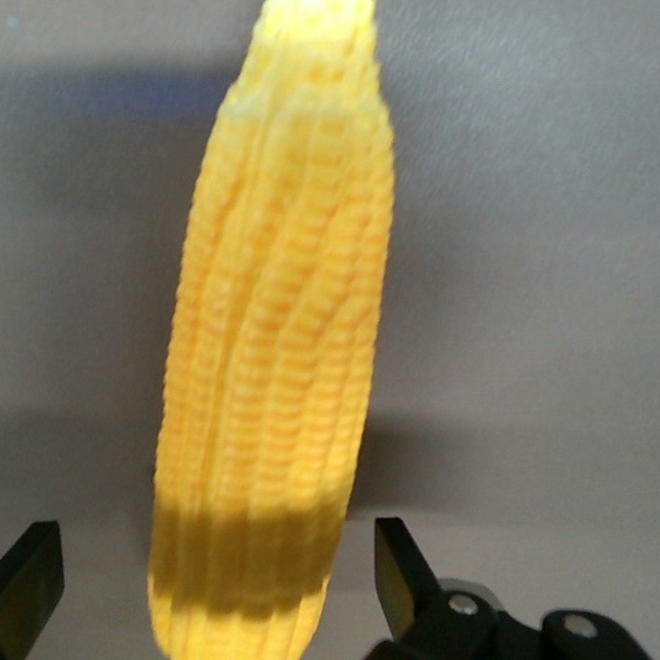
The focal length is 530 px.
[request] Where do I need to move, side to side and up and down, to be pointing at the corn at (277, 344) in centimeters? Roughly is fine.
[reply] 1 centimetre to the right, 6 centimetres up
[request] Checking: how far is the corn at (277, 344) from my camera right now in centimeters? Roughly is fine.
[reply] Approx. 11 centimetres
